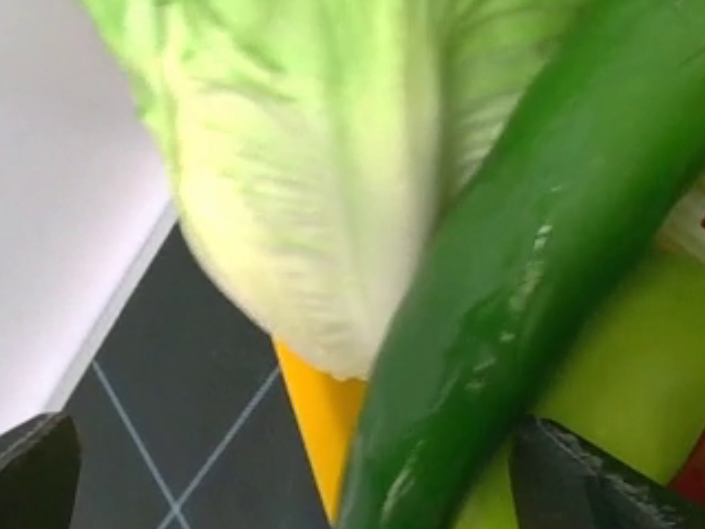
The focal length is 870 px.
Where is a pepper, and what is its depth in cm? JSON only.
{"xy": [551, 255], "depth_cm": 12.7}
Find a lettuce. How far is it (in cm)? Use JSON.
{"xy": [328, 56], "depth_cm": 14.3}
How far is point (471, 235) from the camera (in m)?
0.132
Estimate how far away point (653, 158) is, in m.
0.124
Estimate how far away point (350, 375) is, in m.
0.191
